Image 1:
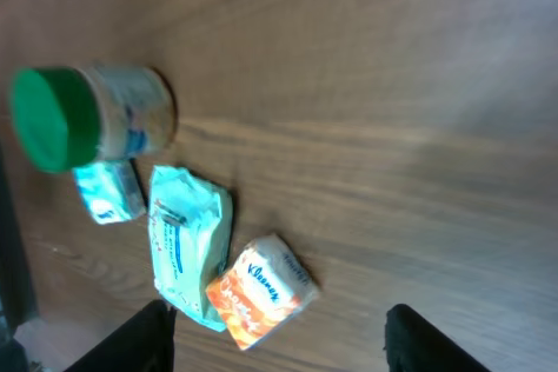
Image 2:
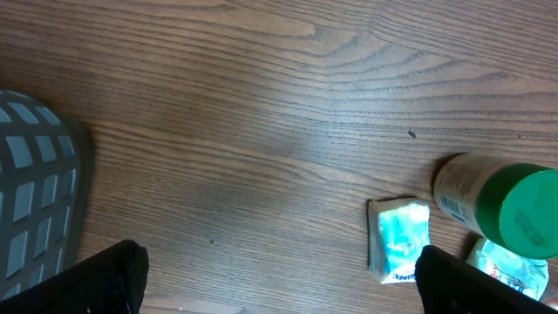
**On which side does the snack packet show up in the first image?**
left

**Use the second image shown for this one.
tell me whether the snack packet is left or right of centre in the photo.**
right

